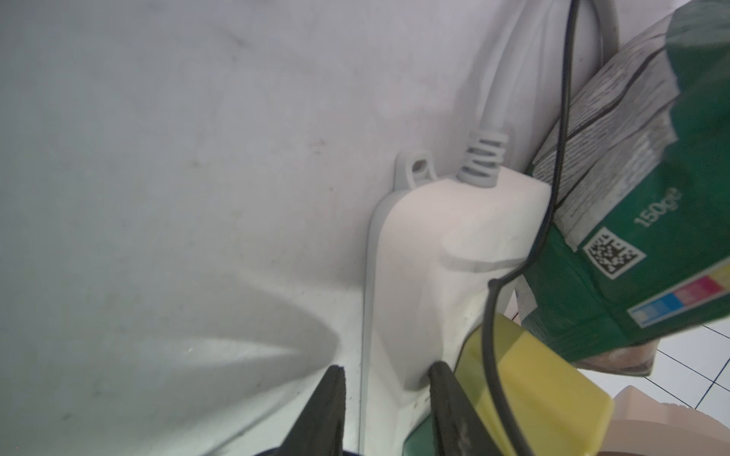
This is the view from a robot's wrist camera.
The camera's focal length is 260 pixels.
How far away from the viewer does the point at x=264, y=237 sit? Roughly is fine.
6 centimeters
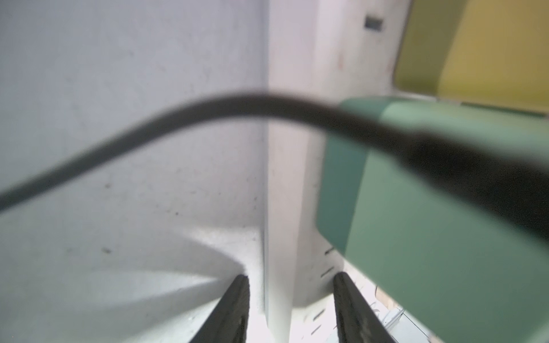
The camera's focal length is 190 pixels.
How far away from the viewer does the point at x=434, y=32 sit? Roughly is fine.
5 centimeters
